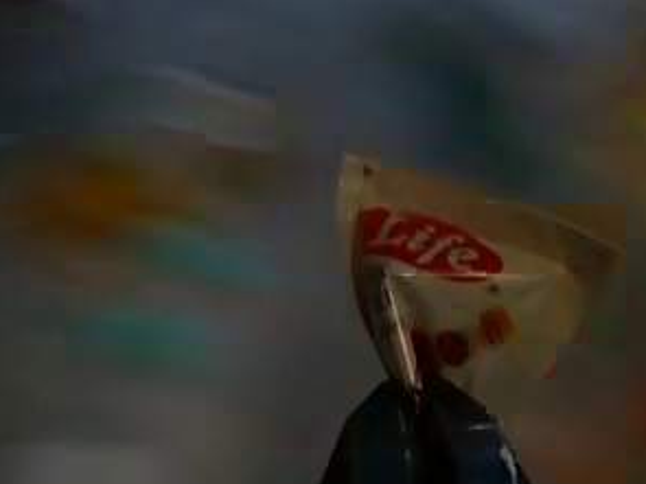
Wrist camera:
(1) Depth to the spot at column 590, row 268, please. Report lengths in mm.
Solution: 118mm.
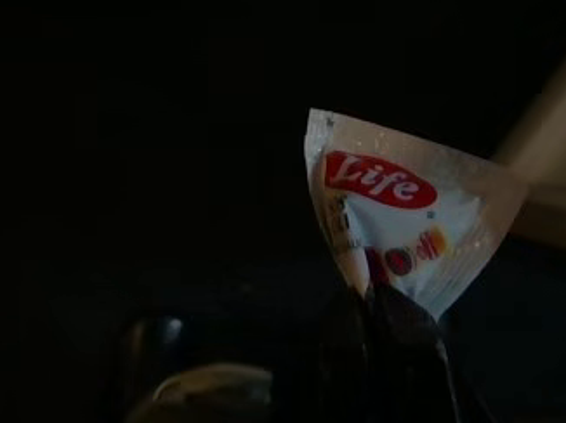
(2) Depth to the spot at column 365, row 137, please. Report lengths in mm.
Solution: 123mm.
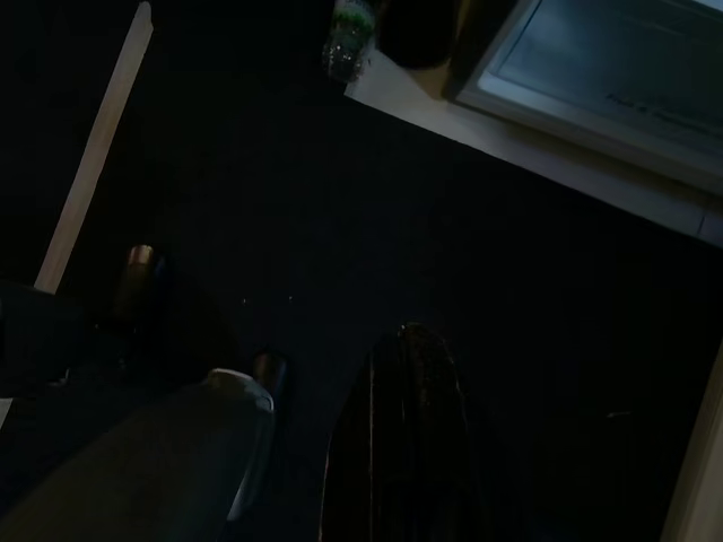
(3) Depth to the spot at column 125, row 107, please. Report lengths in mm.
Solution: 605mm.
